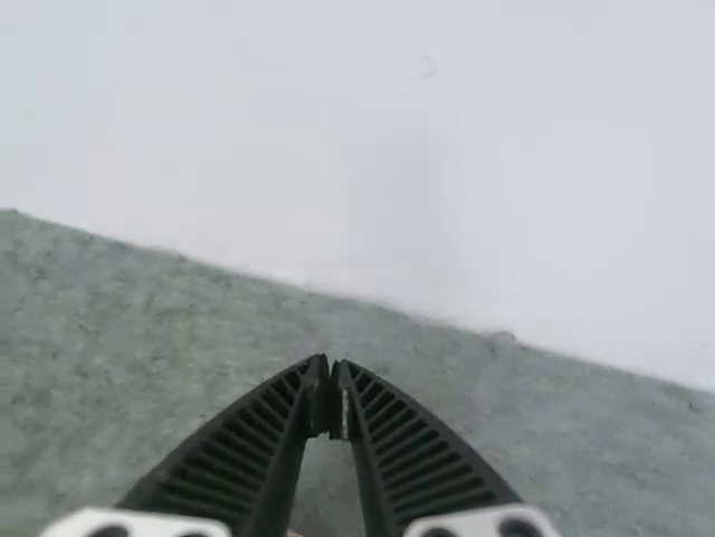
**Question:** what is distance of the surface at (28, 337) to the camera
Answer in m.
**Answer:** 0.206

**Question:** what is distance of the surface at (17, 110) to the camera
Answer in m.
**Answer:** 0.262

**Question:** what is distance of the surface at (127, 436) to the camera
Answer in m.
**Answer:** 0.193

